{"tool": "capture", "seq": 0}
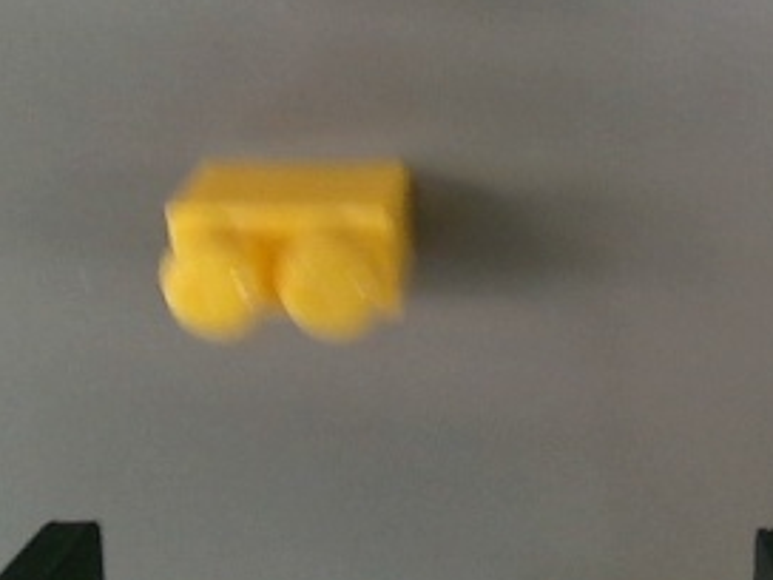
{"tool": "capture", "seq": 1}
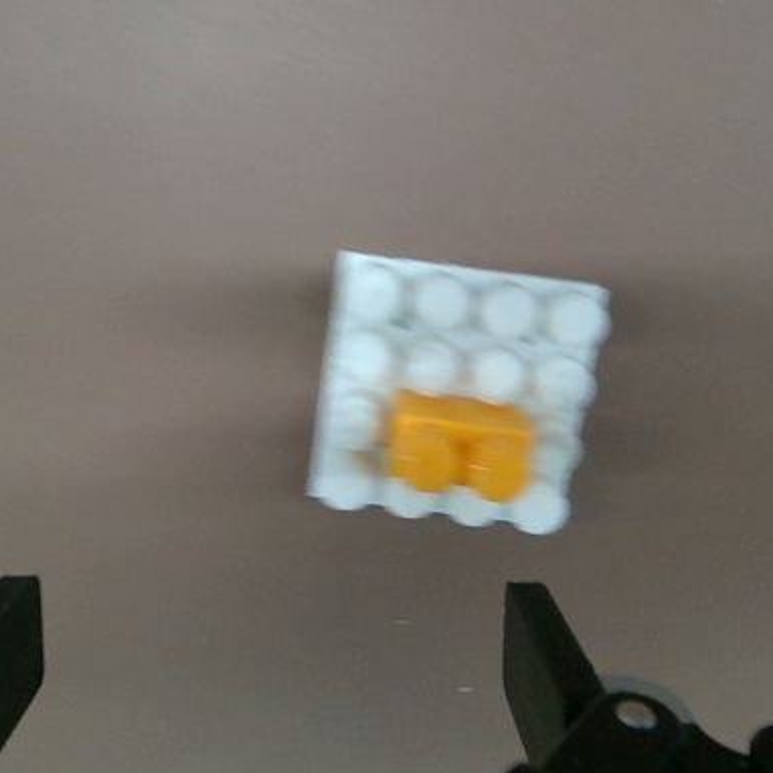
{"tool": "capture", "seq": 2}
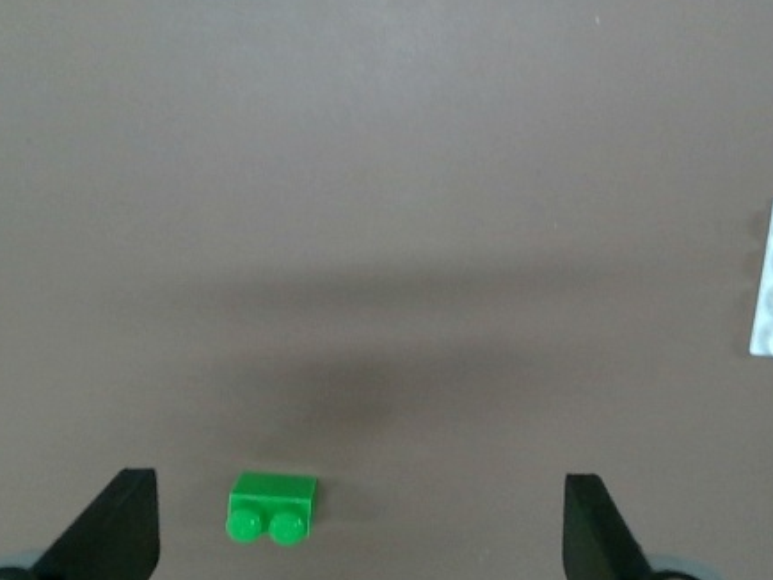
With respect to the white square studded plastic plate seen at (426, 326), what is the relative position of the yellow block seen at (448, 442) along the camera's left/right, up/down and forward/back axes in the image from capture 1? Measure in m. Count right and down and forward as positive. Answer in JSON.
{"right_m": 0.007, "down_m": 0.051, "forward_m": -0.025}
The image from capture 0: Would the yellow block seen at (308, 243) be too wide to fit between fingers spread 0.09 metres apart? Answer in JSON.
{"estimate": false}
